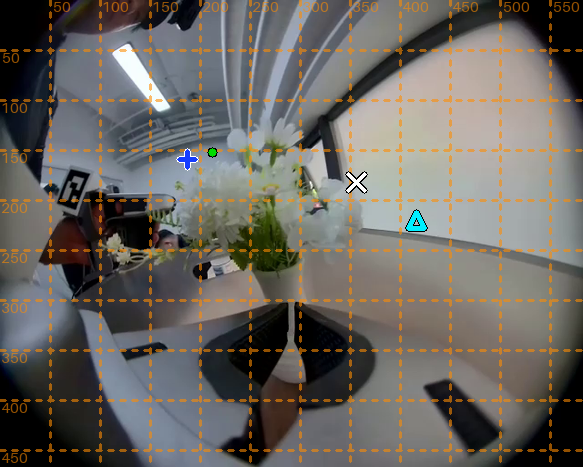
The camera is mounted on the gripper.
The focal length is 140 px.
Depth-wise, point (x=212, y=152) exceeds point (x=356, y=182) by 135.7 cm.
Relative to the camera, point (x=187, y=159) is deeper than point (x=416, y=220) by 162.8 cm.
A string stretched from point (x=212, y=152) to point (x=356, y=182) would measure 281.0 cm.
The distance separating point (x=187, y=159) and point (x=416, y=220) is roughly 354.8 cm.
